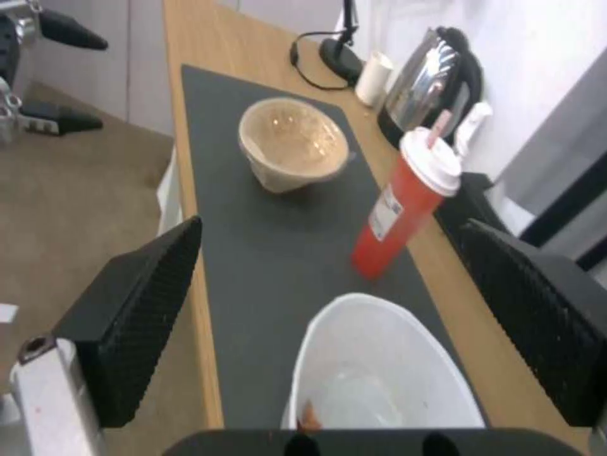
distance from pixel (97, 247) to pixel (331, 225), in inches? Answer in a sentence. The 3D distance between pixel (97, 247) and pixel (331, 225) comes to 41.2 in.
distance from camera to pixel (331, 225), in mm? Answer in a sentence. The depth of pixel (331, 225) is 547 mm.
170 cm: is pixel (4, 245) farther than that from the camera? nope
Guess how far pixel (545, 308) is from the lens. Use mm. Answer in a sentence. The distance from the camera to pixel (545, 308) is 79 mm.
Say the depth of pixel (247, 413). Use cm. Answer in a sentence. Looking through the camera, pixel (247, 413) is about 33.1 cm away.
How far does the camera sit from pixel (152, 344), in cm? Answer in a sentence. From the viewpoint of this photo, pixel (152, 344) is 8.5 cm away.
